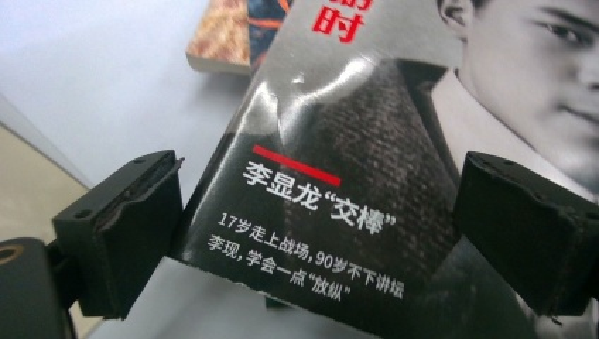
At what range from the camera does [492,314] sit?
0.088m

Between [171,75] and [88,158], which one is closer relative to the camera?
[88,158]

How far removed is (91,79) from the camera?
5.64 inches

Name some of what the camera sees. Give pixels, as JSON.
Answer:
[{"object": "top magazine", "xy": [339, 141]}]

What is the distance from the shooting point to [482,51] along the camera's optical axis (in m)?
0.127

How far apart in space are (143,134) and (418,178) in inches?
4.47

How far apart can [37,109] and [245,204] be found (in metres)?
0.117

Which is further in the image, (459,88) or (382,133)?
(459,88)

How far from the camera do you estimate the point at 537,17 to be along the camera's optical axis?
134 millimetres

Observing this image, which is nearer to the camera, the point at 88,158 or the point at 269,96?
the point at 269,96

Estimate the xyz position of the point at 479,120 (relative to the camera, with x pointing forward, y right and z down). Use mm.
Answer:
(117, 70, -18)

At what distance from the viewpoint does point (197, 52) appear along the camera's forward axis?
12.6 centimetres

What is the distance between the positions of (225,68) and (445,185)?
0.096 metres

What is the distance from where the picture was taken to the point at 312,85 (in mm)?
103

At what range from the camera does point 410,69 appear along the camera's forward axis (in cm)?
11.9

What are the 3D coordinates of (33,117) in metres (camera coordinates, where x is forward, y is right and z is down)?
(0.132, -0.116, -0.022)

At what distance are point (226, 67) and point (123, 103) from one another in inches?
2.09

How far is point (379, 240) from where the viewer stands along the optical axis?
0.090 meters
